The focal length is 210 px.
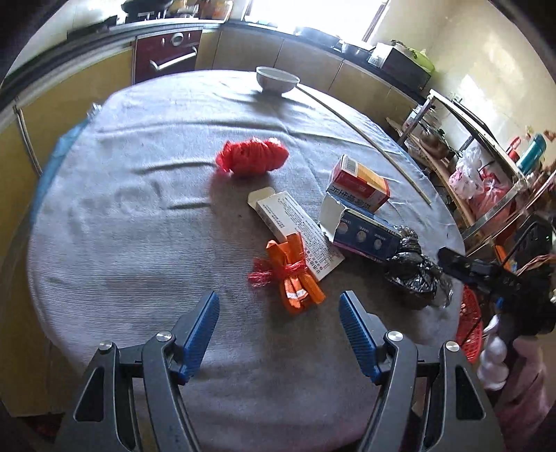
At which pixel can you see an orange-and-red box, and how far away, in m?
(360, 184), 0.265 m

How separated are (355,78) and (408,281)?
1564mm

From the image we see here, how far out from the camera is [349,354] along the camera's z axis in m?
0.179

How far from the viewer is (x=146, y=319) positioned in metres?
0.143

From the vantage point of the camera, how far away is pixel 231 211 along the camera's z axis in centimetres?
22.6

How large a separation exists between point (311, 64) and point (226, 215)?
1.479 metres

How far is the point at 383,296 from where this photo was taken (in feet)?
0.746

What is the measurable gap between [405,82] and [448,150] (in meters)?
0.962

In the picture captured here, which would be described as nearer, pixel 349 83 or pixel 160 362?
pixel 160 362

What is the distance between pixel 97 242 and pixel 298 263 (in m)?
0.201

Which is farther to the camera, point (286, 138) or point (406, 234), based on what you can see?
point (286, 138)

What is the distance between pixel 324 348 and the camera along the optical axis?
0.577ft

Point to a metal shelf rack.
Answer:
[493,217]

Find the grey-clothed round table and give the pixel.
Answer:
[122, 226]

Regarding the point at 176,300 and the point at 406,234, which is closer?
the point at 176,300

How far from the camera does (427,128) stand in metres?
0.754

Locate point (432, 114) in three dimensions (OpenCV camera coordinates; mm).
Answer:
(1051, -842, 968)

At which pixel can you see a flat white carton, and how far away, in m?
(295, 226), 0.219 m

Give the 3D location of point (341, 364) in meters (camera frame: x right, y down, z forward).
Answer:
(0.061, 0.119, 0.171)

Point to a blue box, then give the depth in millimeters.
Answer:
(365, 236), 210 millimeters

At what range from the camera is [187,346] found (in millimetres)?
72

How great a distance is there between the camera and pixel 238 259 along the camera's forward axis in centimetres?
20.0

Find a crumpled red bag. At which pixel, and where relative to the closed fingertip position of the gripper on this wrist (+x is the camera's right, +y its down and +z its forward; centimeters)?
(252,158), offset (-2.9, -12.8, 10.5)
